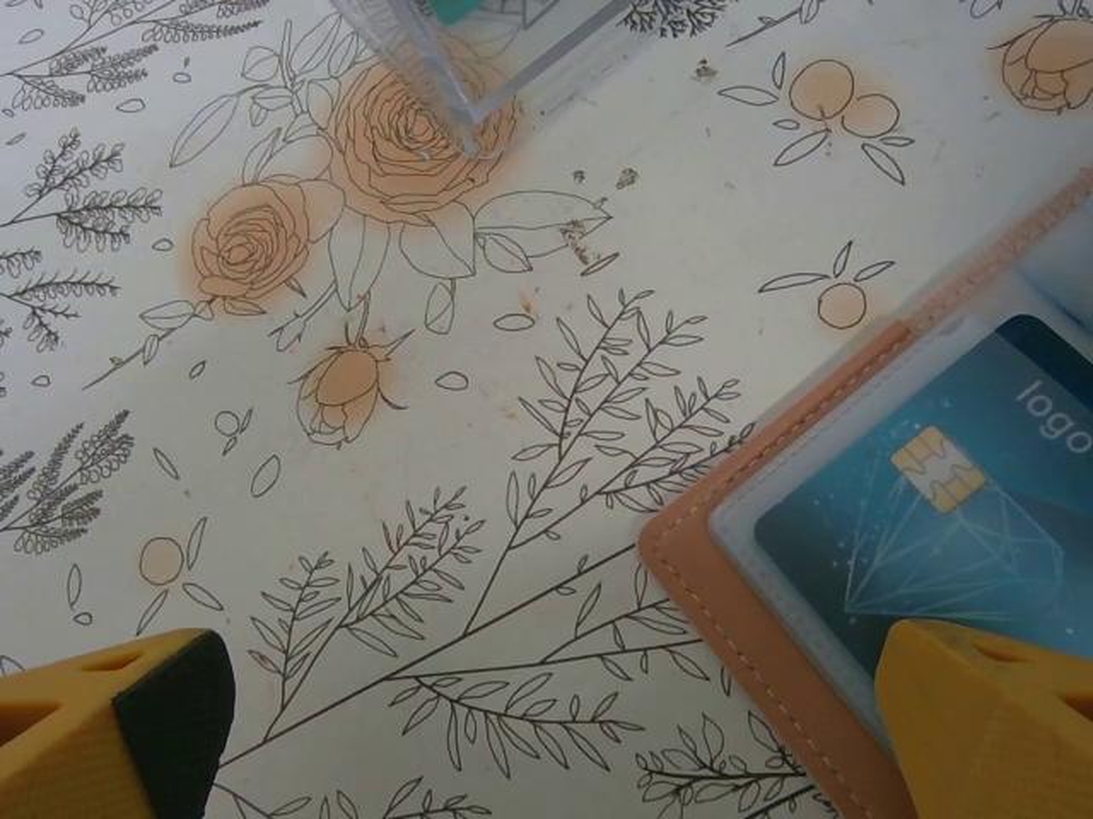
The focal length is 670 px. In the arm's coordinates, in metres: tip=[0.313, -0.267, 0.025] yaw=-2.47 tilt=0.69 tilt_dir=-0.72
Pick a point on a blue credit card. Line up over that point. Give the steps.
Blue credit card: at (953, 512)
Where the gripper would land: (570, 645)
Gap right in the image ≈ 0.058 m
Gap up in the image ≈ 0.019 m
Image right, in the arm's axes = (cos(yaw), sin(yaw)) = (cos(-2.47), sin(-2.47)) = (-0.783, -0.622)
Image up, in the arm's axes = (-sin(yaw), cos(yaw)) = (0.622, -0.783)
Move = gap right · image right + gap up · image up = 0.058 · (-0.783, -0.622) + 0.019 · (0.622, -0.783) = (-0.034, -0.051) m
Goal = tip + move = (0.313, -0.267) + (-0.034, -0.051) = (0.279, -0.318) m
Length of the move = √((-0.034)² + (-0.051)²) = 0.061 m
Already lined up (within 0.02 m)? 0.061 ≥ 0.02, so no
